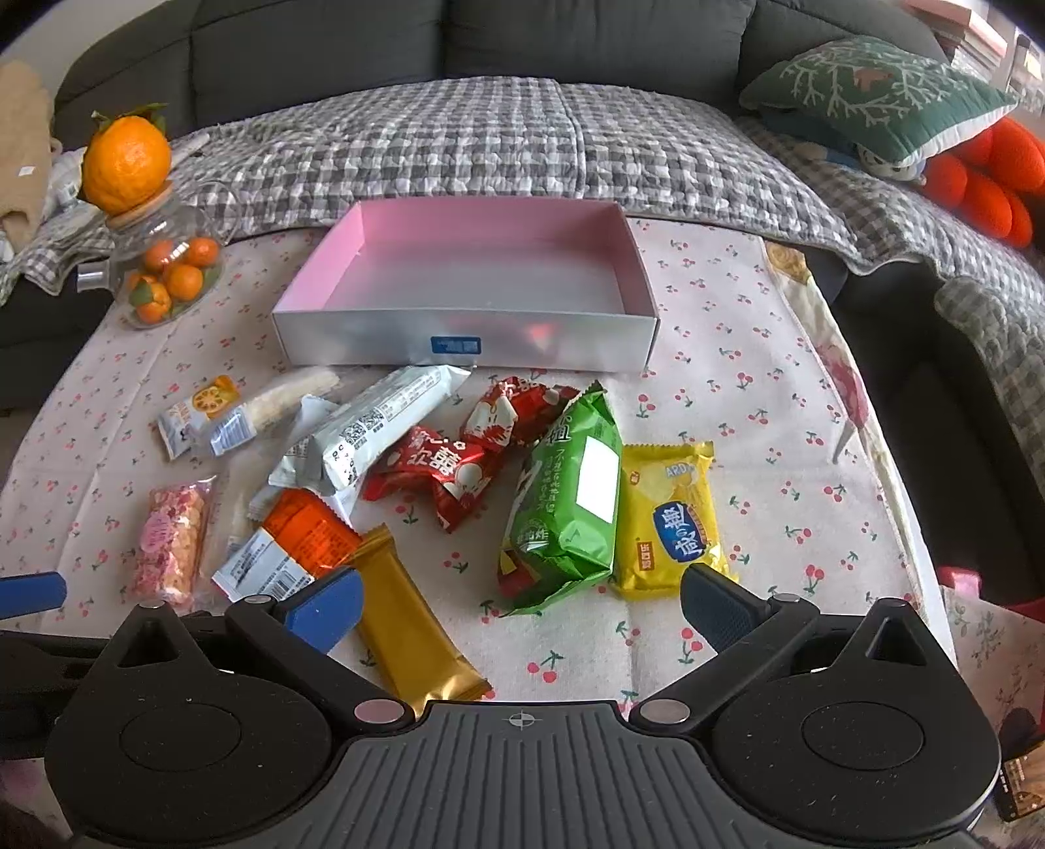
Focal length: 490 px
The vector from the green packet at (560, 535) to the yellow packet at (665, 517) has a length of 6.8cm.
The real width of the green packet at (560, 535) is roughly 4.6cm.
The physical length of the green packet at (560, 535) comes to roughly 9.2cm.
